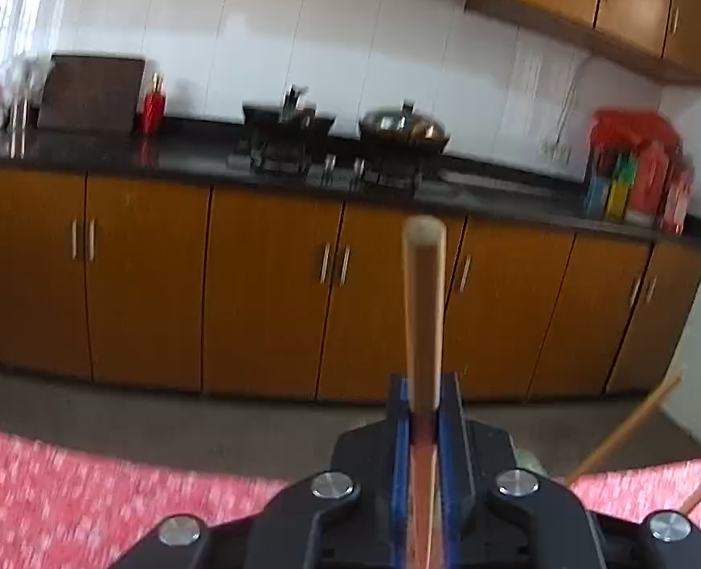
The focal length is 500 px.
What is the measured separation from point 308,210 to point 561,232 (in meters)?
0.833

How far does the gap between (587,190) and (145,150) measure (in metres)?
1.802

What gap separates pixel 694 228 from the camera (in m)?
1.739

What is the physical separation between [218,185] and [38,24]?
1.210 meters

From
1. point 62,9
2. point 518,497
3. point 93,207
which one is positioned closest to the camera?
point 518,497

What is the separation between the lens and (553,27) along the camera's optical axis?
163.2 cm

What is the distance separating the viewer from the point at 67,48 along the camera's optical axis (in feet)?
5.130

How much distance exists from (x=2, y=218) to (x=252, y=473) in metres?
1.073

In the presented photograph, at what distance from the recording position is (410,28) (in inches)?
68.82

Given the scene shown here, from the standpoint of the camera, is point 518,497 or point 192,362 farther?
point 192,362

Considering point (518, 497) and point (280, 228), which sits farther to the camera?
point (280, 228)

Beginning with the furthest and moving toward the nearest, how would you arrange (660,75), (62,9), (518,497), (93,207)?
(660,75) > (62,9) > (93,207) > (518,497)

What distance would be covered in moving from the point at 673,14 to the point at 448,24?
3.155 feet

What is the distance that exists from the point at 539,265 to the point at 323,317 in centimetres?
73.0

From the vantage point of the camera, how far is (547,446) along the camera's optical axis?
1597 mm

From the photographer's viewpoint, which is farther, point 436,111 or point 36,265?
point 436,111

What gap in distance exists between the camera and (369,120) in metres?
1.575

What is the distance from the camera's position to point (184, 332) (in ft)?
4.811

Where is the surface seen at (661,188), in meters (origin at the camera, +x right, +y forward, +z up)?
(1.274, 1.727, 0.398)

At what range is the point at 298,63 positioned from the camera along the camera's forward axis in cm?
174.2

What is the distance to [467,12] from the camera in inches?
68.87

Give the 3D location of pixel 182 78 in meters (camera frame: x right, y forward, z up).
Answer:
(-0.662, 1.691, 0.766)

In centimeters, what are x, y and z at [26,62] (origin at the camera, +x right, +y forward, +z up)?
(-127.2, 144.9, 81.1)
